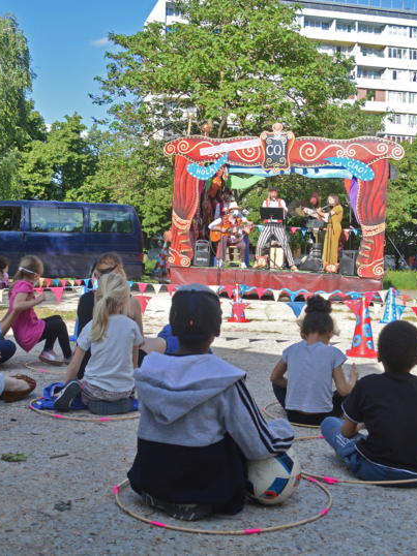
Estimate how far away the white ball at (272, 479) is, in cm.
306.6
